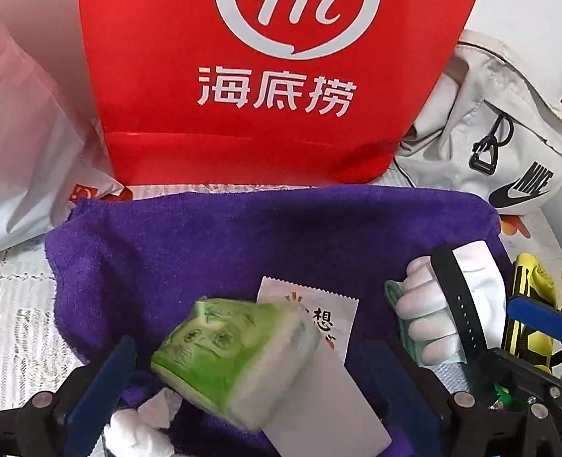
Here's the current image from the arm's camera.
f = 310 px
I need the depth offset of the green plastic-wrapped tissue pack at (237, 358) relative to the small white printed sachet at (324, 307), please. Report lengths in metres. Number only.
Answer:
-0.078
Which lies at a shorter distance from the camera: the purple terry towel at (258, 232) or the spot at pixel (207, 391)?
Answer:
spot at pixel (207, 391)
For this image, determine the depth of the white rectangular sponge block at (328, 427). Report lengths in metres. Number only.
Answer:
0.122
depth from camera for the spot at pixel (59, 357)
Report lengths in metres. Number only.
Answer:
0.135
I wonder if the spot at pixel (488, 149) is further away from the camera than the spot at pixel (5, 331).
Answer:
Yep
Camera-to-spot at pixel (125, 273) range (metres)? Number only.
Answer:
0.157
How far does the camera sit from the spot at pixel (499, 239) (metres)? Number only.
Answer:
0.244
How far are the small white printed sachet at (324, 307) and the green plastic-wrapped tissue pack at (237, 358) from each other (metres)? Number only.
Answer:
0.090
